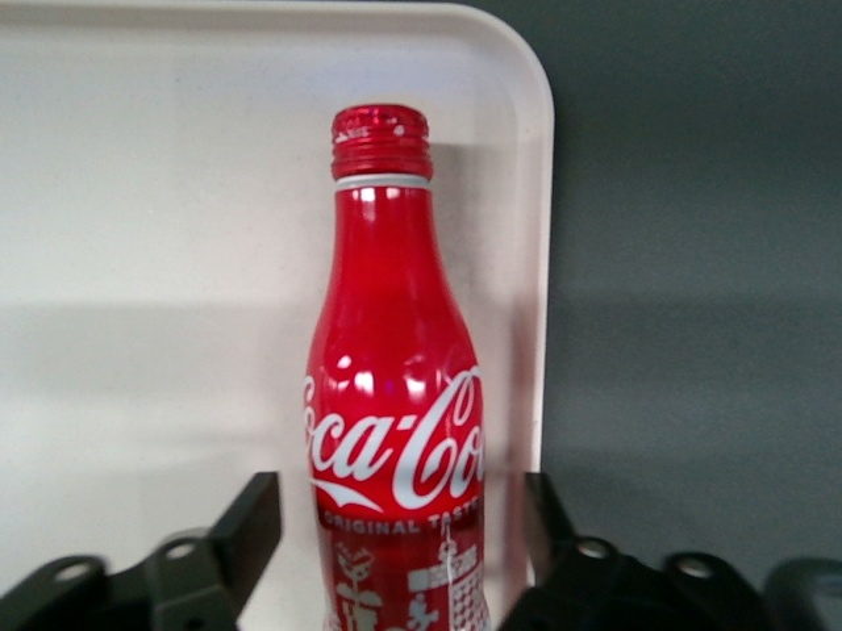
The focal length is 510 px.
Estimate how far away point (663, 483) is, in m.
0.18
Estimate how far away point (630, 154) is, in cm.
17.4
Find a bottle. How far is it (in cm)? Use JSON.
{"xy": [395, 381], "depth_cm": 12.6}
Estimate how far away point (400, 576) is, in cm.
13.2
